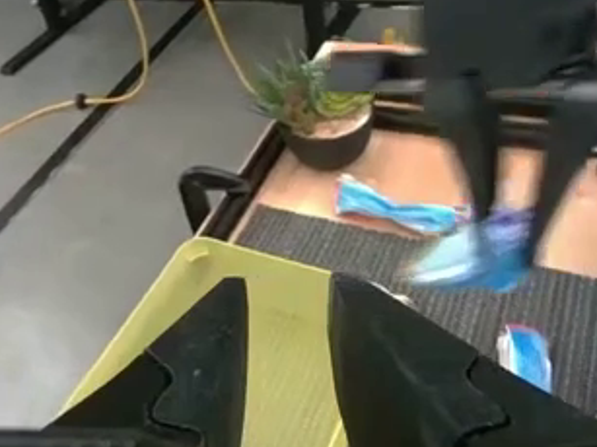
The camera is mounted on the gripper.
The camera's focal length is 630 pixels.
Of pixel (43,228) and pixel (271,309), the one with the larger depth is pixel (43,228).
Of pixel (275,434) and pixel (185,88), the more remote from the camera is pixel (185,88).
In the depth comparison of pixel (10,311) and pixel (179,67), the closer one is pixel (10,311).
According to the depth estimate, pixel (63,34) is 3.2 m from the camera.
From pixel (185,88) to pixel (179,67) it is 0.2 m.
